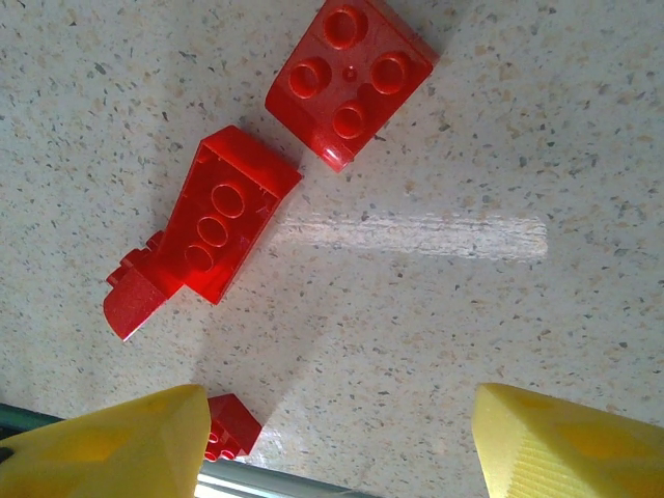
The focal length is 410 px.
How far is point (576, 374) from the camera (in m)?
0.160
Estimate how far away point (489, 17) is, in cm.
10.8
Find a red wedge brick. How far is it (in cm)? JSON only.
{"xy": [213, 228], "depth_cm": 14.8}
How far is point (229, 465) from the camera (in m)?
0.299
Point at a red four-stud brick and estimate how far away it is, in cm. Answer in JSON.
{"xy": [351, 81], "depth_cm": 10.7}
